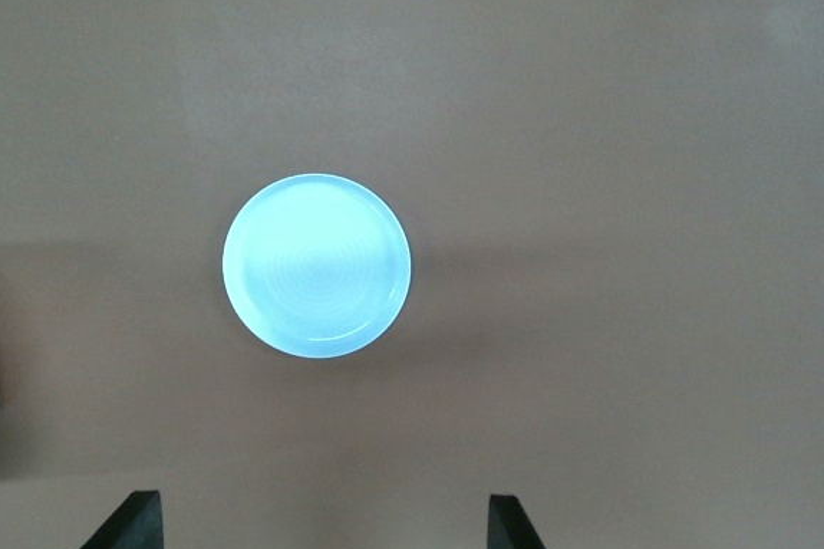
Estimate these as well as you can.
Q: For my lab report, what is the width of the light blue plate at (x=315, y=263)?
A) 119 mm B) 283 mm C) 184 mm
A: C
Q: Please tell me the depth of the light blue plate at (x=315, y=263) as seen from the camera.
A) 929 mm B) 557 mm C) 200 mm D) 334 mm
A: B
